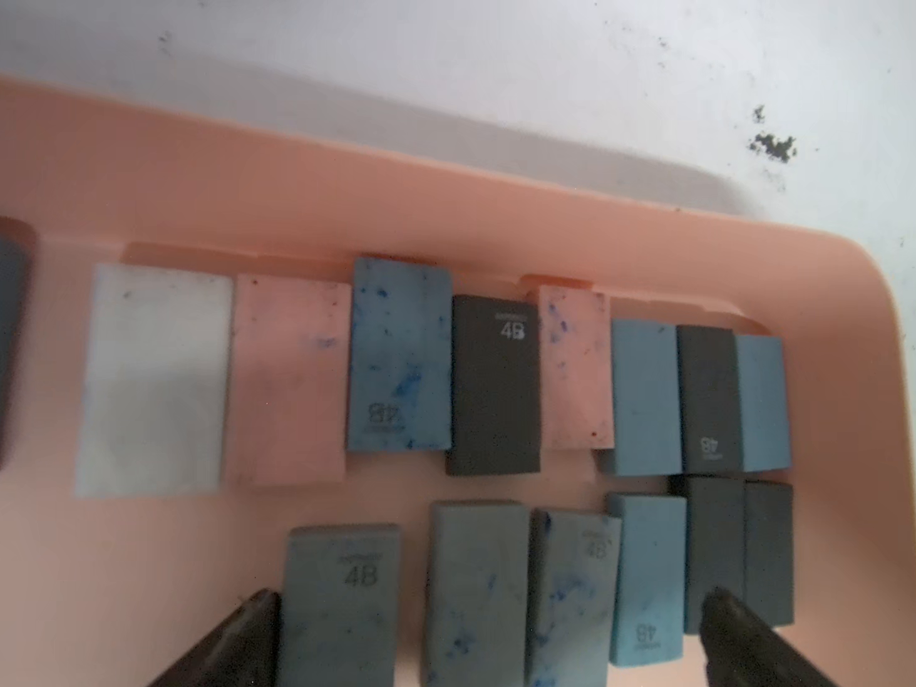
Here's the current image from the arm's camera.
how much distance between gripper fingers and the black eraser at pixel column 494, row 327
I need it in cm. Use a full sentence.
Right now, the black eraser at pixel column 494, row 327 is 6 centimetres from the gripper tips.
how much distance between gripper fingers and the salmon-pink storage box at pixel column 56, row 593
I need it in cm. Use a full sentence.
Right now, the salmon-pink storage box at pixel column 56, row 593 is 9 centimetres from the gripper tips.
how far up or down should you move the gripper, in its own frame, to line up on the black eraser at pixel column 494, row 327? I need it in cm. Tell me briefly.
Move 5 centimetres up.
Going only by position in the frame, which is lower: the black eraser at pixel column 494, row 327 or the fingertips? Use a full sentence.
The fingertips are lower in the frame.
